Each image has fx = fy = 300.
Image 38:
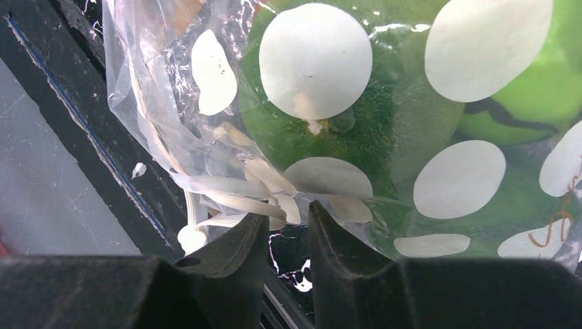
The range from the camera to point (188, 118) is 118 mm.
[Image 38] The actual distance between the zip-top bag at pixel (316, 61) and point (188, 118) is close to 64 mm.
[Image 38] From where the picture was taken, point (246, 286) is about 79 mm away.
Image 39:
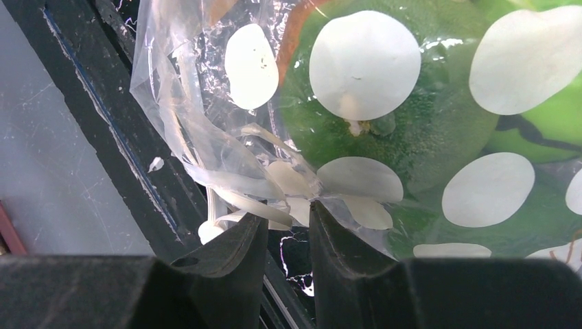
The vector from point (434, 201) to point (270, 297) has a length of 234 mm.
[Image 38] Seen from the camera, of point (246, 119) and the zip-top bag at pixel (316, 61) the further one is point (246, 119).
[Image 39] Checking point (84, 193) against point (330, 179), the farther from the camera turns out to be point (84, 193).
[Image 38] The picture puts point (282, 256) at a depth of 261 mm.
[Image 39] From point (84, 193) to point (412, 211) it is 437 mm.
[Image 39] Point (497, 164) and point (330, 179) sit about 52 mm from each other.
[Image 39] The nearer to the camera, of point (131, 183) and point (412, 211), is point (412, 211).
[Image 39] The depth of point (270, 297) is 292 mm.
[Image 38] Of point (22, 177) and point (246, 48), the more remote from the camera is point (22, 177).
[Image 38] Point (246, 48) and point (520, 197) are 99 mm apart.
